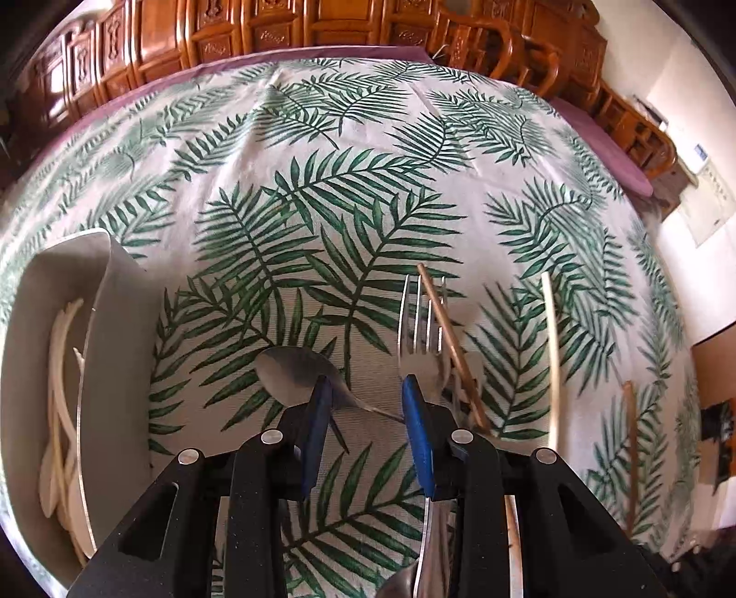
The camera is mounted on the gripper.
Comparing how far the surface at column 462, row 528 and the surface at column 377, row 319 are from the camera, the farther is the surface at column 377, row 319.
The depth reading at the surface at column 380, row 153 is 20.1 centimetres.
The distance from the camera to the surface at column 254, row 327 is 13.8 centimetres.
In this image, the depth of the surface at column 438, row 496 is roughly 6.2 centimetres.
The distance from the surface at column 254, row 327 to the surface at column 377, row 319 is 6.5 centimetres.
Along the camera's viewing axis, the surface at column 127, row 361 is 9.9 centimetres out.
